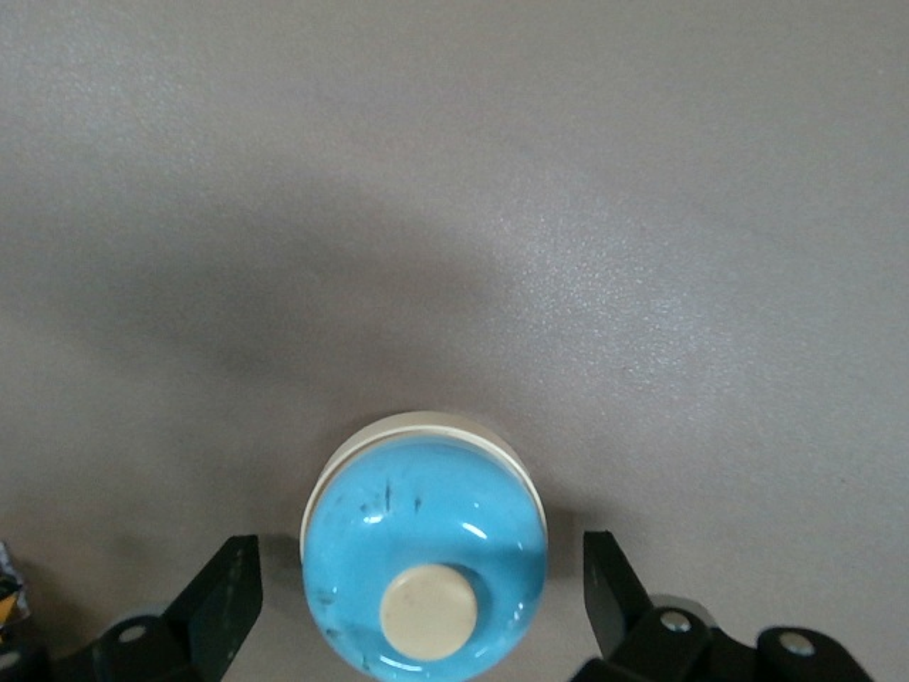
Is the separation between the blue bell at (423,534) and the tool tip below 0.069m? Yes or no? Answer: yes
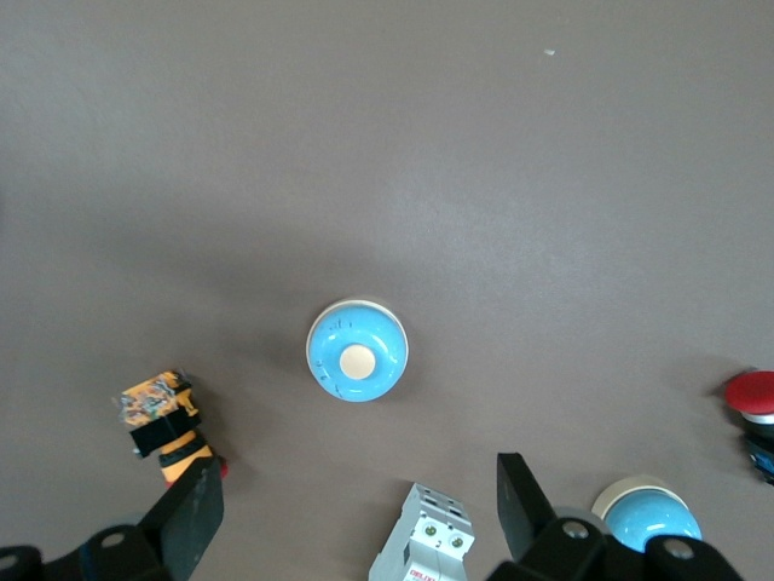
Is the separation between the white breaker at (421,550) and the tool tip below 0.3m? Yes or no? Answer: yes
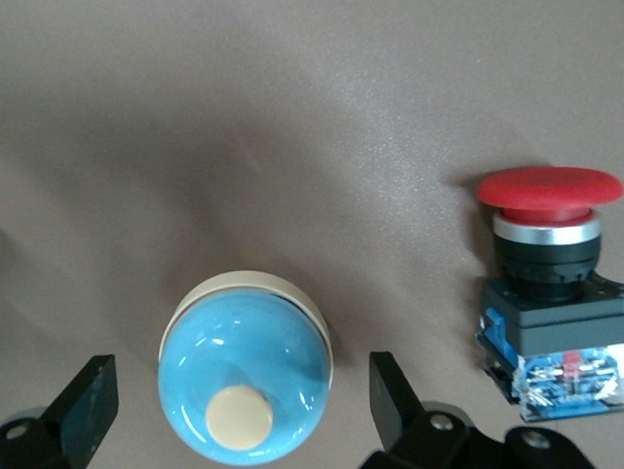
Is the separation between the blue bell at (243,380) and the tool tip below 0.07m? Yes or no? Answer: yes
